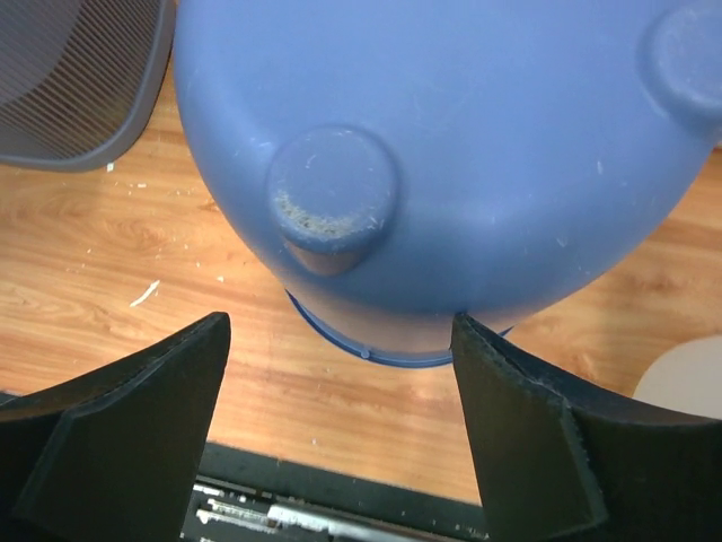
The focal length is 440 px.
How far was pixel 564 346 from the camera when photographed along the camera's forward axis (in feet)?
1.197

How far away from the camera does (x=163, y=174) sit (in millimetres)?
422

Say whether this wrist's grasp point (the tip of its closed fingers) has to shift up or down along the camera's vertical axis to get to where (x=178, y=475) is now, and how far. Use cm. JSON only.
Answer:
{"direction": "down", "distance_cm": 3.3}

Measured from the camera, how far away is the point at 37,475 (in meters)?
0.062

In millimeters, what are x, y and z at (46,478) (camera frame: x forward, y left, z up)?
(63, 45, -31)

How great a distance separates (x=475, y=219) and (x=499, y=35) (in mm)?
53

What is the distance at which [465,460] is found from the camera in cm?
35.2

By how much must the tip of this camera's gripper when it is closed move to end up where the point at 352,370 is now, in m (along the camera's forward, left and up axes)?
(0.224, -0.002, -0.068)

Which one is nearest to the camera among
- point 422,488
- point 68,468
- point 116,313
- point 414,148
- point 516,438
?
point 68,468

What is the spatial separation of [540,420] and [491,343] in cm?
3.6

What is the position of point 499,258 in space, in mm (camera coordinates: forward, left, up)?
(122, -39, 3)

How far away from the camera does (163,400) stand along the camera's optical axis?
0.100 metres

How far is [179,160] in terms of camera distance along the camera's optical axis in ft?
1.390

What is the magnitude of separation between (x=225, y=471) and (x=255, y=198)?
0.320 metres

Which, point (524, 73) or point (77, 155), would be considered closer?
point (524, 73)

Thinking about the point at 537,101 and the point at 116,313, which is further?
the point at 116,313

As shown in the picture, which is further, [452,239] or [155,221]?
[155,221]

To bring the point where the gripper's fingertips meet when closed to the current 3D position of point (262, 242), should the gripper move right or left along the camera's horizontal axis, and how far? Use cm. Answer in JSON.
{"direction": "left", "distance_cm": 2.3}

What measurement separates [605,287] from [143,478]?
38.1 cm

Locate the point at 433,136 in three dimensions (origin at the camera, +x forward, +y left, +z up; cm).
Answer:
(12.0, -2.1, 3.6)

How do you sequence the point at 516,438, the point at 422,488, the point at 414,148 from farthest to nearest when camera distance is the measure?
the point at 422,488, the point at 414,148, the point at 516,438

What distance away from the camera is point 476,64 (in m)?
0.122

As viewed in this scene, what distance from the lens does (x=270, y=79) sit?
0.125m

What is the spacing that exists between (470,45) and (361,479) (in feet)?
1.100

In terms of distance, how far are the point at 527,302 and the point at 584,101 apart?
0.195 feet

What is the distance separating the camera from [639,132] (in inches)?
4.63

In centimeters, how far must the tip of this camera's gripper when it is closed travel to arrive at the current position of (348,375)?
23.4
